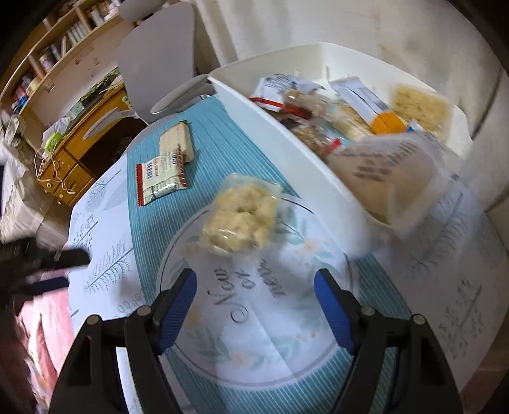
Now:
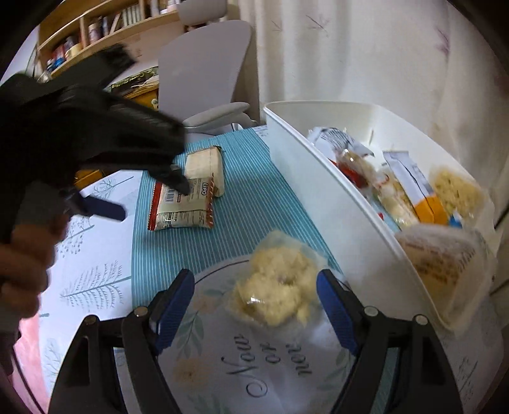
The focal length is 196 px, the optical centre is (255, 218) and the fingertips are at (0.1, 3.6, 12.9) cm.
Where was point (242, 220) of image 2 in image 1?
[209, 173]
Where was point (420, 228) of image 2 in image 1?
[365, 140]
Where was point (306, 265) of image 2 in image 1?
[262, 196]
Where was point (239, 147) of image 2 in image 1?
[203, 114]
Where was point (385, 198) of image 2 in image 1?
[337, 124]
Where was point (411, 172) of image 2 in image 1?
[359, 95]
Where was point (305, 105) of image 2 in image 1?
[250, 62]
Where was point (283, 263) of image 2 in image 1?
[239, 197]
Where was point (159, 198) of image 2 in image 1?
[142, 178]
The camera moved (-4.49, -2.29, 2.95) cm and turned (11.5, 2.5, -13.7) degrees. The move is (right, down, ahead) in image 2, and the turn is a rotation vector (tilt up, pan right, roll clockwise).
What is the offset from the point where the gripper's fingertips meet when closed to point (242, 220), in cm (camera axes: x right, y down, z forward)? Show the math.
Same point in image 1: (209, 173)
Lens distortion: small
Corrected for the turn = (209, 173) rotated by (-11.5, -2.5, 13.7) degrees = (209, 202)
Disparity in x = 209 - 242 = -33 px
Pixels from centre = 209 - 255 = -46 px
Depth = (focal length * move right - pixels from centre * move ahead) / disparity = (196 * (-4.49) - (-46) * 2.95) / (-33) = (-880.04 - (-135.7)) / (-33) = -744.34 / (-33) = 22.6 cm
Right of the camera = (x - centre x) * depth / focal length = (242 - 255) * 22.6 / 196 = -1.5 cm
Down from the camera = (y - centre y) * depth / focal length = (220 - 218) * 22.6 / 196 = 0.2 cm
From the fingertips = (right, down, depth) - fingertips = (-1.5, 0.2, 22.6) - (0.1, 3.6, 12.9) = (-1.6, -3.4, 9.7) cm
Between the fingers? no
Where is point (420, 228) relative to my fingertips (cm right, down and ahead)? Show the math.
Same point in image 1: (365, 140)
Lens distortion: too large to triangulate
Depth by eye ≈ 11.0 cm
Right of the camera ≈ 12.7 cm
Down from the camera ≈ 0.8 cm
From the fingertips = (right, down, depth) - fingertips = (12.7, 0.8, 11.0) - (0.1, 3.6, 12.9) = (12.6, -2.8, -1.9) cm
Between the fingers? no
